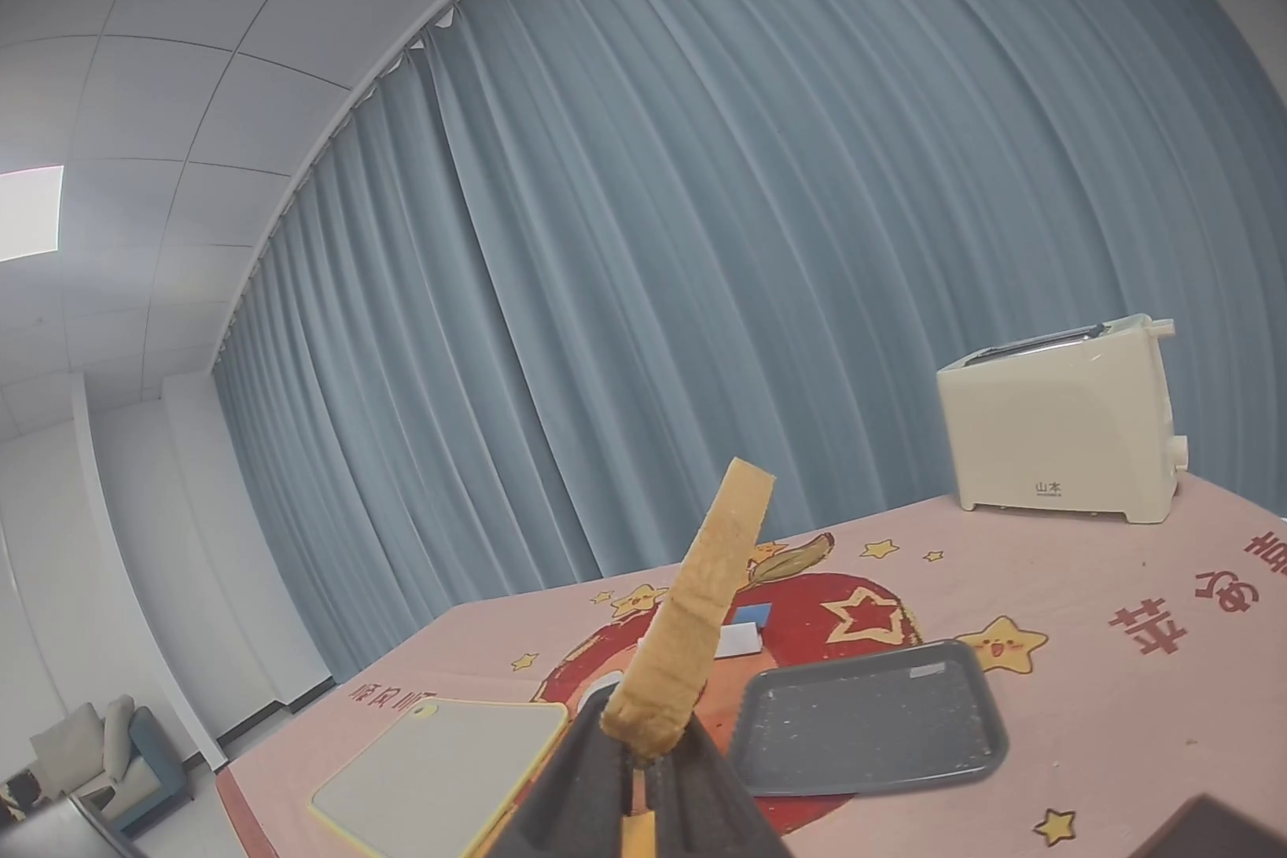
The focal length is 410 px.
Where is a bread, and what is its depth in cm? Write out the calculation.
Location: (691, 606)
Edges: (664, 599), (721, 628)
Apparent size = √((721 - 664)² + (628 - 599)²) = 64 px
Actual size ≈ 1.2 cm
Depth = focal length · actual size / apparent size = 410 · 1.2 / 64 = 7.7 cm
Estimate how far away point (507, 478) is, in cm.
131.3
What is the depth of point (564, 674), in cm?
40.6
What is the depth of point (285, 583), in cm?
253.3
